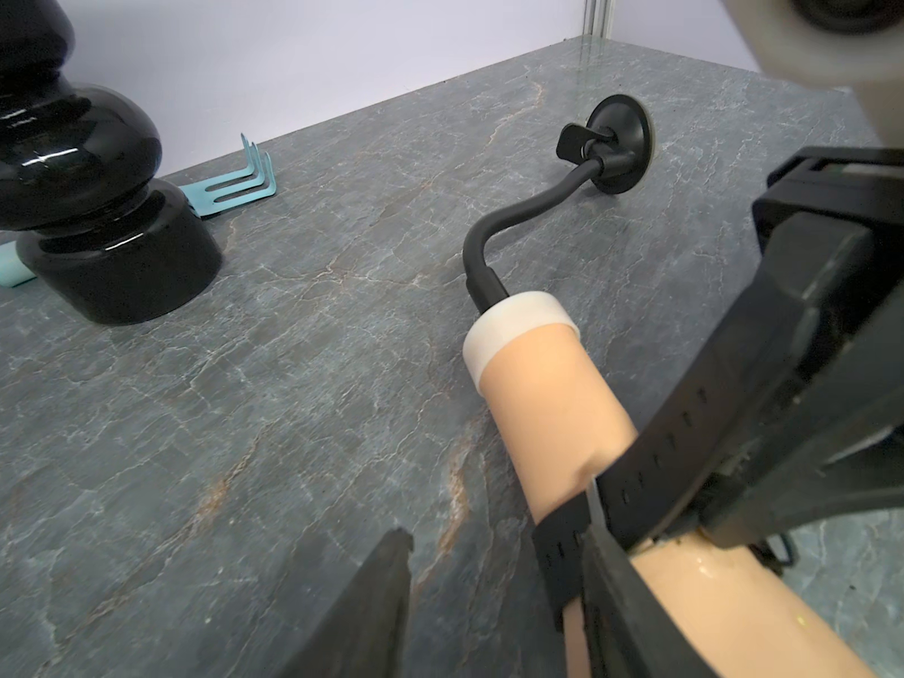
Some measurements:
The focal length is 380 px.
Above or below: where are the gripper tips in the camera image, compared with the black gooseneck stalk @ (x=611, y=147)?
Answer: below
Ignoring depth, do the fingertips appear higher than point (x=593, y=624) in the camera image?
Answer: yes
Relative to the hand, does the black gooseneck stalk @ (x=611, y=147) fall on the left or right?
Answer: right
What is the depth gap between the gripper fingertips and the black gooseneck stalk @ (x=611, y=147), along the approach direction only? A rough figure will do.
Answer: around 0.25 meters
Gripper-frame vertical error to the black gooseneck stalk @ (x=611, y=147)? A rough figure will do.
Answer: up by 0.08 meters
